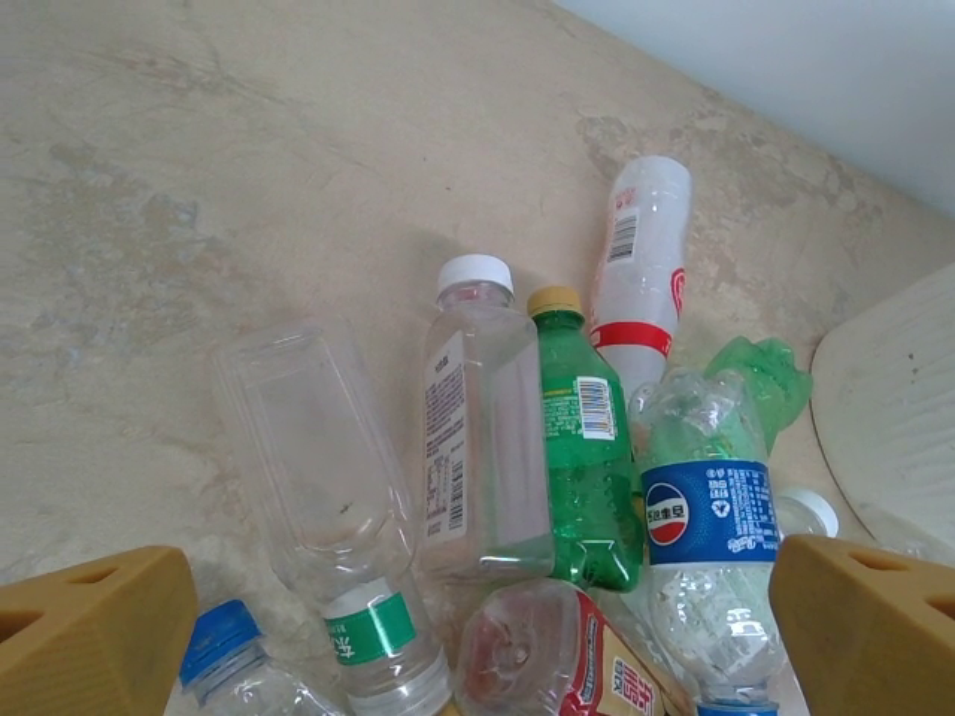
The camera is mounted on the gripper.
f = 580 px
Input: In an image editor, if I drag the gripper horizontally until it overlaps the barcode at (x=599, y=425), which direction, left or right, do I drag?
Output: right
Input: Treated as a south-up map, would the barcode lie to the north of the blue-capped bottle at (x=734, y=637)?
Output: no
